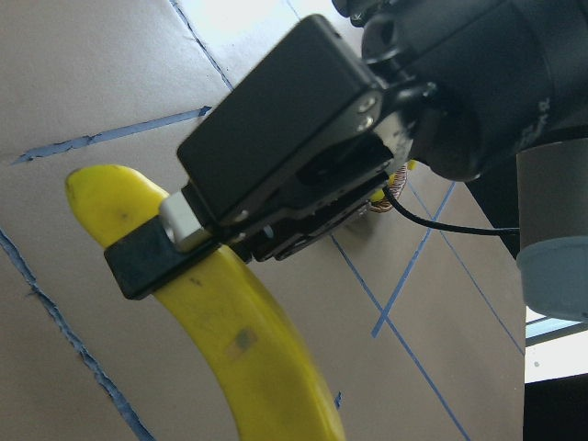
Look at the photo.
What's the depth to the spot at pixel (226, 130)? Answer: 12.8 cm
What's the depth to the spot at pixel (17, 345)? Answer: 30.5 cm
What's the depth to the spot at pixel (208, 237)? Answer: 15.2 cm
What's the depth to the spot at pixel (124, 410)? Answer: 33.6 cm
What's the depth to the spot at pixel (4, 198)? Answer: 34.4 cm
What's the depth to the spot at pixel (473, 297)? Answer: 94.4 cm
